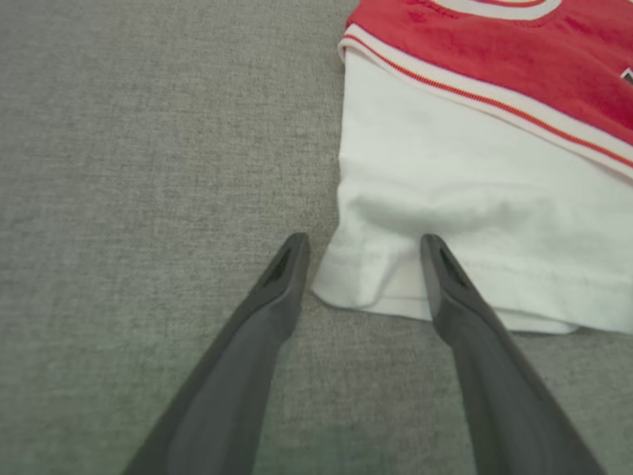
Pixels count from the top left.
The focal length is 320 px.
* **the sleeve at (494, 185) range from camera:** 4 inches
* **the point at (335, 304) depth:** 4 inches
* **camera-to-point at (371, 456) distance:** 3 inches
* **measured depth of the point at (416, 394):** 3 inches
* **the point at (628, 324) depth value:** 3 inches
